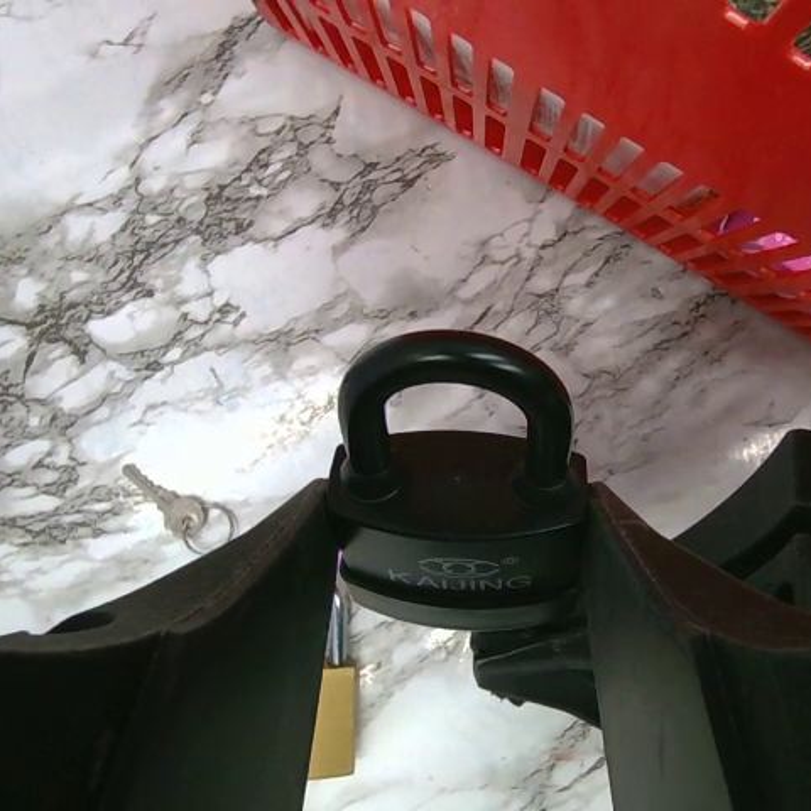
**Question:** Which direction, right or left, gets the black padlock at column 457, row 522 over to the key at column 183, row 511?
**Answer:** Left

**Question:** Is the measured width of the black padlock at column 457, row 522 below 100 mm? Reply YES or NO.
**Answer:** YES

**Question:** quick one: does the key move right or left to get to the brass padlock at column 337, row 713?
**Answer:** Right

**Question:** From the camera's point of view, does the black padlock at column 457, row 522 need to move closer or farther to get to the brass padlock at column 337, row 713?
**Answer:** Farther

